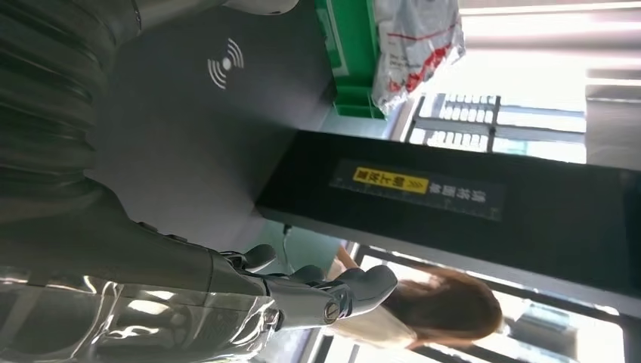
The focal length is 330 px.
depth to the surface at (101, 121) = 249 mm
